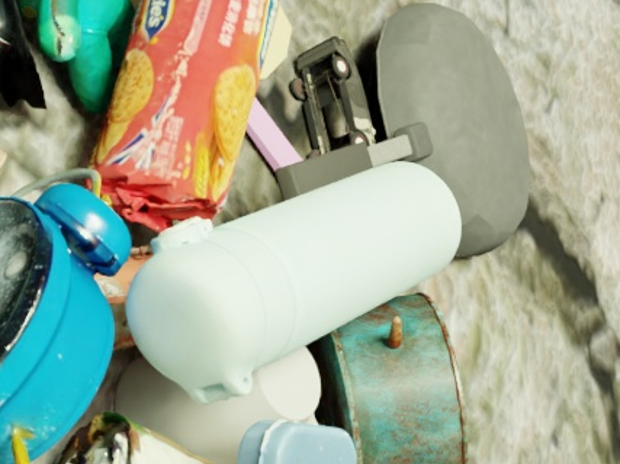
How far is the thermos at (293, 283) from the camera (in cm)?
62.6
